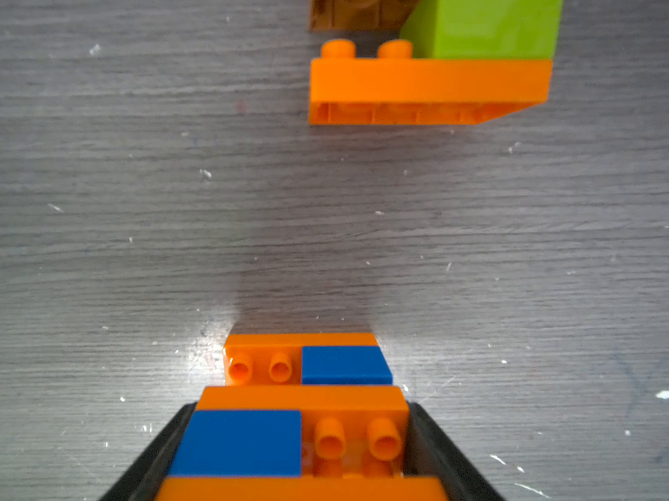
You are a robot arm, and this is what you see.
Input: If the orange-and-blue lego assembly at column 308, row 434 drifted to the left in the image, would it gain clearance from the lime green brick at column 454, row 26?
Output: yes
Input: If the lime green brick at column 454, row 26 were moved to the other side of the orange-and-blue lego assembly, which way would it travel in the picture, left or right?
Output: left
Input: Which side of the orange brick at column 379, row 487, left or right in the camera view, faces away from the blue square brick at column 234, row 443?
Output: right
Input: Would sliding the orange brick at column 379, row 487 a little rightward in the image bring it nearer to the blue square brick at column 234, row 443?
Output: no
